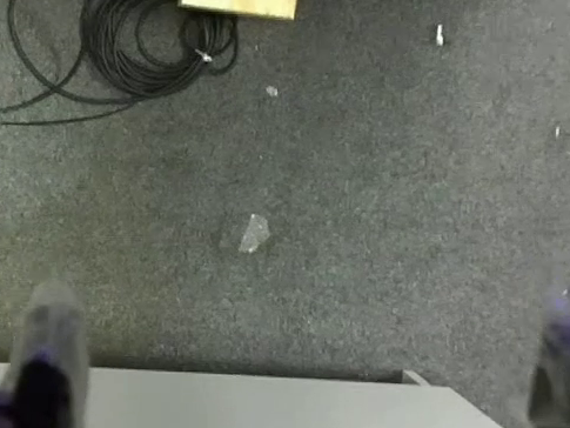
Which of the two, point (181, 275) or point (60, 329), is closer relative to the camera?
point (60, 329)

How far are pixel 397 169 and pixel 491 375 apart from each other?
34.7 cm

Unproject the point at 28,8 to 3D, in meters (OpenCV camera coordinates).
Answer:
(-0.336, -0.271, 1.114)

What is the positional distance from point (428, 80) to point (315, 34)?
0.174m

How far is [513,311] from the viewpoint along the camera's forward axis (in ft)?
4.417

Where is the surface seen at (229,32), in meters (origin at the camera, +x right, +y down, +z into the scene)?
(-0.077, -0.245, 1.189)

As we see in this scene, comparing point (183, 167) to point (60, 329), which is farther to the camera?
point (183, 167)

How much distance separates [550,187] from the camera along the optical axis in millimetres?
1335

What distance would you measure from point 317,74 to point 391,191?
0.198m

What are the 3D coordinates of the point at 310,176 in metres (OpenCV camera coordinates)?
(0.033, -0.051, 1.244)

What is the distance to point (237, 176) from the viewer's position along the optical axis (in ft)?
3.994

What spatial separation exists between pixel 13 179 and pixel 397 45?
1.834 ft

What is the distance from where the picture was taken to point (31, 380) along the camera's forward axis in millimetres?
124

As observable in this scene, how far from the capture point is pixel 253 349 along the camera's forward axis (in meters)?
1.252

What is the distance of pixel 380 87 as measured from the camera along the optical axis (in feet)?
4.112

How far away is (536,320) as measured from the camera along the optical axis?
135.6 cm

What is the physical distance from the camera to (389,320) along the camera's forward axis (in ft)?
4.266

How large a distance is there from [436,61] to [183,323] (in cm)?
50.6

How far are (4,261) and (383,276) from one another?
1.787ft

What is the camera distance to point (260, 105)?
1213 mm
